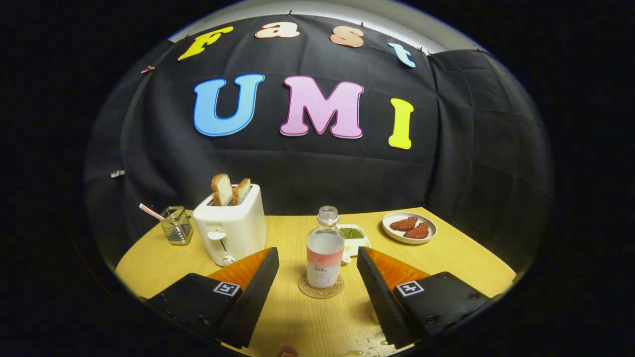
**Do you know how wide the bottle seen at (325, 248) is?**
Maybe 5.3 centimeters.

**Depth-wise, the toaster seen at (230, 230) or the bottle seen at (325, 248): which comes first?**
Should be the bottle.

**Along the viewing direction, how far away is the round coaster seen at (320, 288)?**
I'd say 24.5 centimeters.

